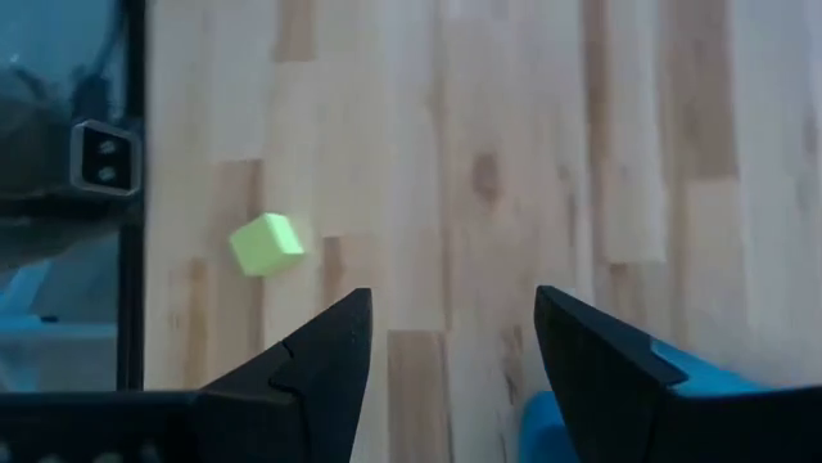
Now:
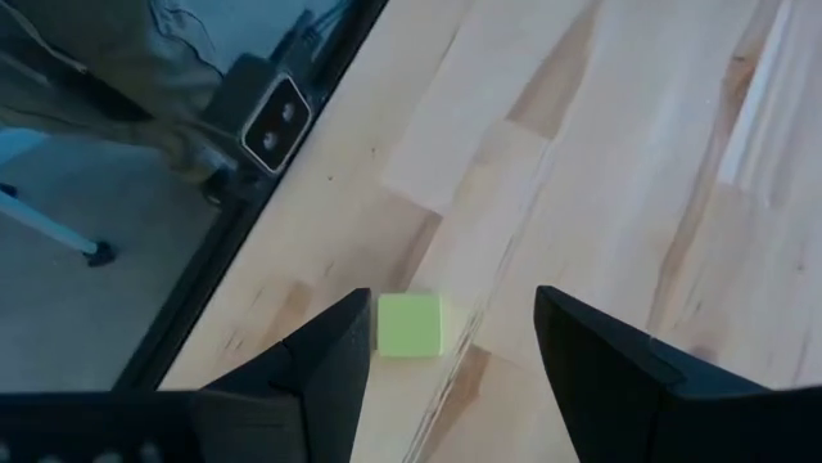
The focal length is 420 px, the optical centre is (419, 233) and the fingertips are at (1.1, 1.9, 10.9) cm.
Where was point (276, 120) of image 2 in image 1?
[102, 157]
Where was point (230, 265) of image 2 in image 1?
[144, 269]
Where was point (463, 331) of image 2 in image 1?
[312, 231]
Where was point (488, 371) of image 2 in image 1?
[344, 249]
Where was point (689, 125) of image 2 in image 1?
out of view
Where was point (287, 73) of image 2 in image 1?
[83, 122]
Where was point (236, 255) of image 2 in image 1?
[144, 259]
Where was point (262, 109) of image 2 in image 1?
[81, 156]
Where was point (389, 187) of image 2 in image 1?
[219, 160]
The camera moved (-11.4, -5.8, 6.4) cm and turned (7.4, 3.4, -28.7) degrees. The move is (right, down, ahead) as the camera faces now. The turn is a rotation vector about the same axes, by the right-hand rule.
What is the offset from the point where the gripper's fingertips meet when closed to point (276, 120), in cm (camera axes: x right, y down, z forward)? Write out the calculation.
Same point in image 1: (102, 157)
Lens distortion: small
Corrected for the turn = (102, 157) rotated by (-7.4, -3.4, 28.7) degrees = (139, 59)
Disparity in x = 139 - 276 = -137 px
Pixels from centre = 139 - 419 = -280 px
Depth = (focal length · move right - pixels from centre · move ahead) / disparity = (420 · (-11.4) - (-280) · 6.4) / (-137) = (-4788 - (-1792)) / (-137) = -2996 / (-137) = 21.9 cm
Right of the camera = (x - centre x) · depth / focal length = (276 - 419) · 21.9 / 420 = -7.5 cm
Down from the camera = (y - centre y) · depth / focal length = (120 - 233) · 21.9 / 420 = -5.9 cm
From the fingertips = (right, down, depth) - fingertips = (-7.5, -5.9, 21.9) - (1.1, 1.9, 10.9) = (-8.6, -7.8, 11.0) cm
Between the fingers? no
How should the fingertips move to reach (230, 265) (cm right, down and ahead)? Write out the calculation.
Same point in image 1: (144, 269)
Lens distortion: small
Corrected for the turn = (144, 269) rotated by (-7.4, -3.4, 28.7) degrees = (112, 175)
Disparity in x = 112 - 230 = -118 px
Pixels from centre = 112 - 419 = -307 px
Depth = (focal length · move right - pixels from centre · move ahead) / disparity = (420 · (-11.4) - (-307) · 6.4) / (-118) = (-4788 - (-1964.8)) / (-118) = -2823.2 / (-118) = 23.9 cm
Right of the camera = (x - centre x) · depth / focal length = (230 - 419) · 23.9 / 420 = -10.8 cm
Down from the camera = (y - centre y) · depth / focal length = (265 - 233) · 23.9 / 420 = 1.8 cm
From the fingertips = (right, down, depth) - fingertips = (-10.8, 1.8, 23.9) - (1.1, 1.9, 10.9) = (-11.9, -0.1, 13.0) cm
Between the fingers? no
